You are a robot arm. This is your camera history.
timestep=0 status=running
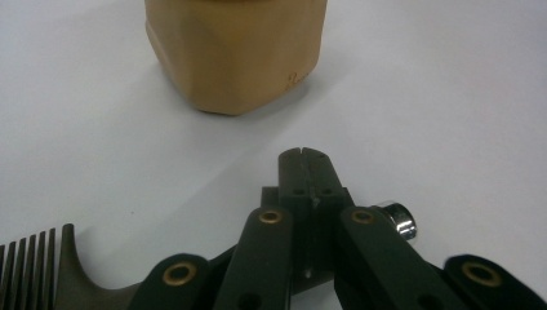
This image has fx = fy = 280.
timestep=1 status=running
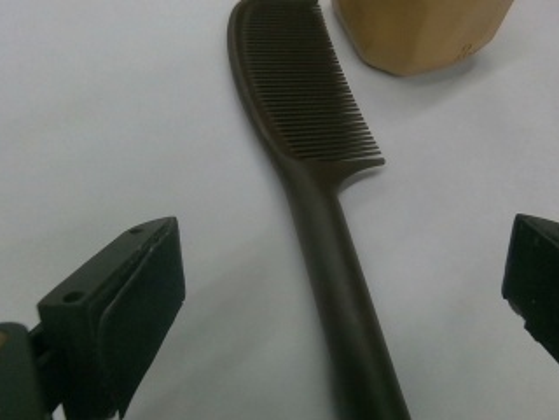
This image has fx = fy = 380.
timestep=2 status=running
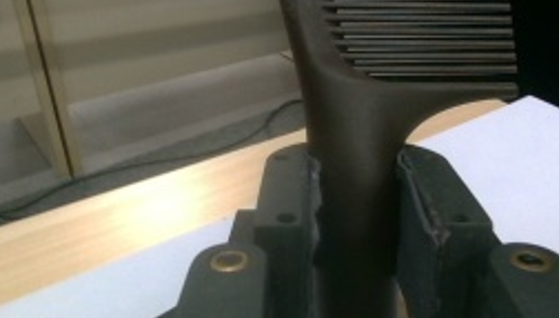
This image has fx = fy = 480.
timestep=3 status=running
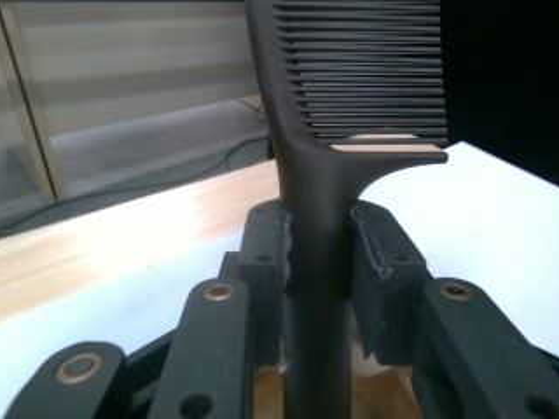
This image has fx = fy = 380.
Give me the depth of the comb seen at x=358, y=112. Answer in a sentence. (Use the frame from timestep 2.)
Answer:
The camera is separated from the comb seen at x=358, y=112 by 9.0cm.
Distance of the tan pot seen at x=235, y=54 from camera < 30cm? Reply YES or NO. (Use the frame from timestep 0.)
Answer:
YES
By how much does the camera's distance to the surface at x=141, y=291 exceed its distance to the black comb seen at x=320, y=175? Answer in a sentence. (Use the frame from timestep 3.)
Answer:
Along the optical axis, the surface at x=141, y=291 is offset behind the black comb seen at x=320, y=175 by 14.3cm.
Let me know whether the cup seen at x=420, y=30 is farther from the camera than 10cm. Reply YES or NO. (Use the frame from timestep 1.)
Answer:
YES
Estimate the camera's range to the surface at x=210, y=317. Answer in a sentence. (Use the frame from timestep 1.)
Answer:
The distance from the camera to the surface at x=210, y=317 is 13.4cm.
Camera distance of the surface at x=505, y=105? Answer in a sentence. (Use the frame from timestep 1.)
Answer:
The distance from the camera to the surface at x=505, y=105 is 18.9cm.
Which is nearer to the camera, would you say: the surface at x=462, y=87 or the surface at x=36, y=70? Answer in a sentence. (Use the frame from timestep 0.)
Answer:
The surface at x=462, y=87 and the surface at x=36, y=70 differ in depth, and the closer of them is the surface at x=36, y=70.
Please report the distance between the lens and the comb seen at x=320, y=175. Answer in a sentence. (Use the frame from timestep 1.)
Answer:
The range from the camera to the comb seen at x=320, y=175 is 14.7cm.
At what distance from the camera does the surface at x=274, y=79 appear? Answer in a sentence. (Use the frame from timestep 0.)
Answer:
The surface at x=274, y=79 appears at a camera distance of 13.0cm.
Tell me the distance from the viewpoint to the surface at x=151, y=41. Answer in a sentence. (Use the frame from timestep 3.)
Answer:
The estimated depth of the surface at x=151, y=41 from the camera is 126.8cm.
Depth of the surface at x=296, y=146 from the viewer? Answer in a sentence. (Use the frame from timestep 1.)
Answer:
The camera is separated from the surface at x=296, y=146 by 15.4cm.
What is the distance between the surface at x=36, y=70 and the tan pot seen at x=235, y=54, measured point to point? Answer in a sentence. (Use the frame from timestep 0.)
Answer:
The straight-line distance between the surface at x=36, y=70 and the tan pot seen at x=235, y=54 is 10.3cm.
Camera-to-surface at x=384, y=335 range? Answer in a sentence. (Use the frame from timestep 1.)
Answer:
The estimated depth of the surface at x=384, y=335 from the camera is 13.8cm.
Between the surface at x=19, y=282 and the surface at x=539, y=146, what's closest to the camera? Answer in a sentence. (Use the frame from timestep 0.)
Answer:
In the comparison between the surface at x=19, y=282 and the surface at x=539, y=146, the closer to the camera is the surface at x=19, y=282.
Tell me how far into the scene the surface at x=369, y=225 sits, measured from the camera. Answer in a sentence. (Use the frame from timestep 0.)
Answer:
The estimated depth of the surface at x=369, y=225 from the camera is 6.6cm.
